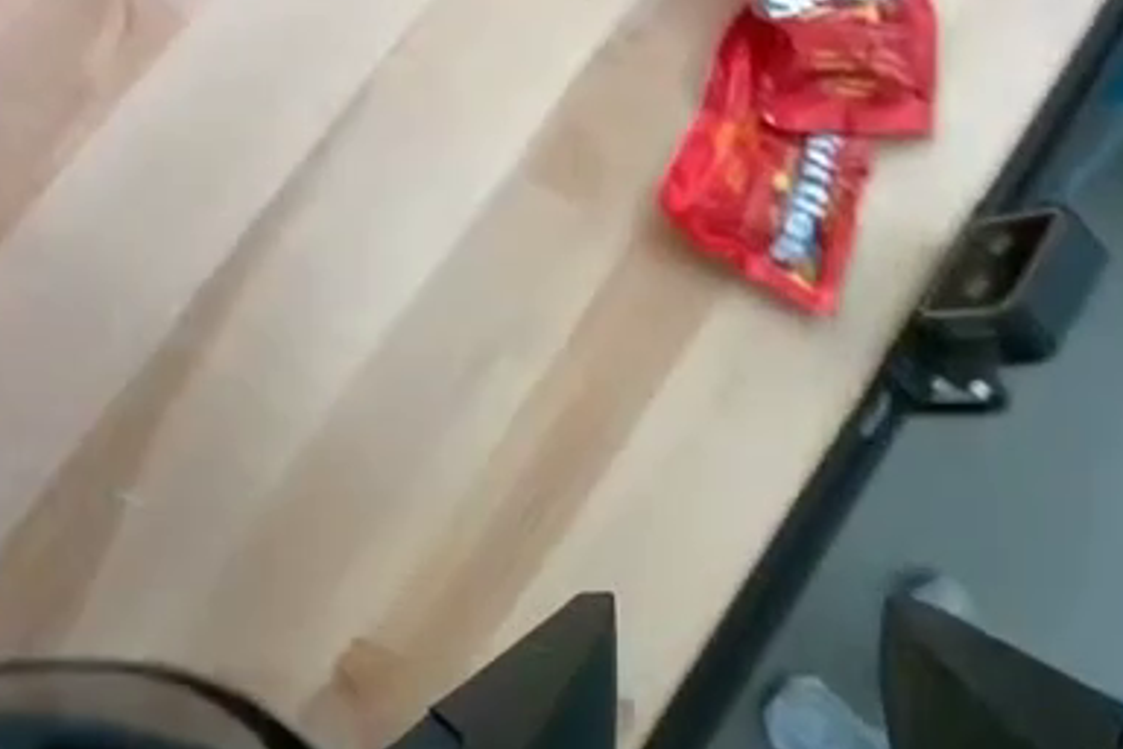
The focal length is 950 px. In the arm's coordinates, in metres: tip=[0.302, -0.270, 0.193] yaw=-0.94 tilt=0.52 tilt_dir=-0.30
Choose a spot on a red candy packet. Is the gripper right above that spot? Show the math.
Red candy packet: pixel (758, 197)
Going straight down, the gripper lands at: (434, 508)
Gap right in the picture ~ 0.101 m
Gap up in the picture ~ 0.098 m
Picture right, in the arm's axes = (cos(yaw), sin(yaw)) = (cos(-0.94), sin(-0.94)) = (0.590, -0.808)
Picture up, in the arm's axes = (-sin(yaw), cos(yaw)) = (0.808, 0.590)
Move = gap right * picture right + gap up * picture up = 0.101 * (0.590, -0.808) + 0.098 * (0.808, 0.590) = (0.139, -0.024) m
Target = tip + move = (0.302, -0.270) + (0.139, -0.024) = (0.441, -0.294) m
Length of the move = sqrt(0.139**2 + (-0.024)**2) = 0.141 m
Lined up (within 0.02 m)? 0.141 >= 0.02, so no
